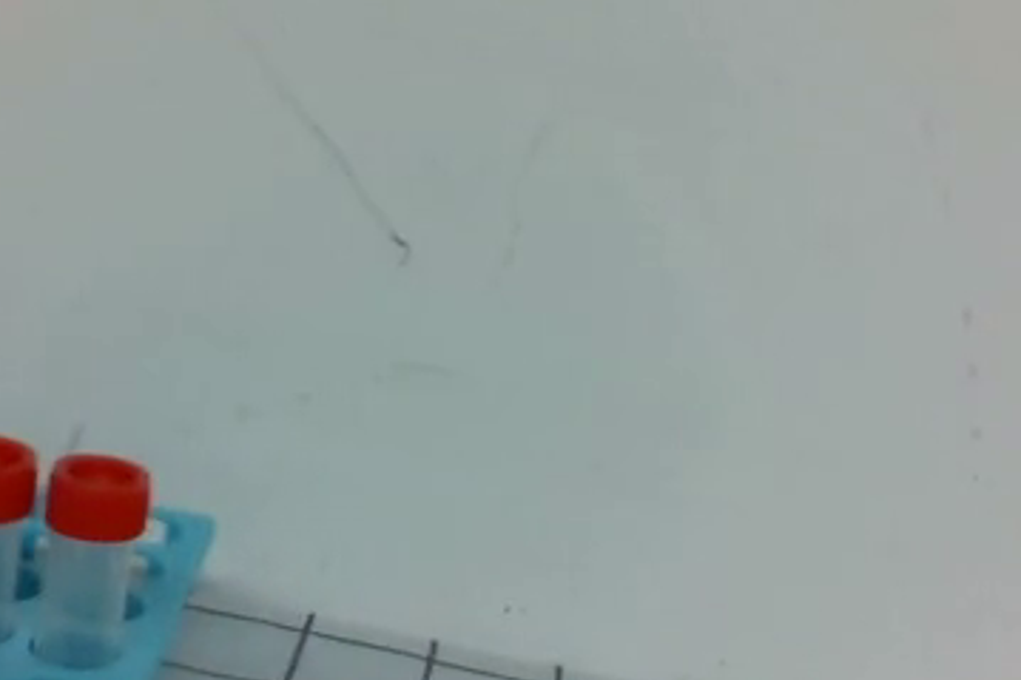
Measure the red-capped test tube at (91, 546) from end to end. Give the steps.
True span ≈ 7.2 cm
Edge pixels: (74, 667), (105, 455)
Apparent span = √((105 - 74)² + (667 - 455)²) = 214 px
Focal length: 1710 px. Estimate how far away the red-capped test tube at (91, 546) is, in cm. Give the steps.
Depth = focal length × true span / apparent span = 1710 × 7.2 / 214 = 57.5 cm
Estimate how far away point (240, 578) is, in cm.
68.0
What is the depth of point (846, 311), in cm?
61.2
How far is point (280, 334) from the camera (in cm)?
64.0
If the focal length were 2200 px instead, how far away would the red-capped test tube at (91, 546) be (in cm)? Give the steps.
Depth = focal length × true span / apparent span = 2200 × 7.2 / 214 = 74.0 cm
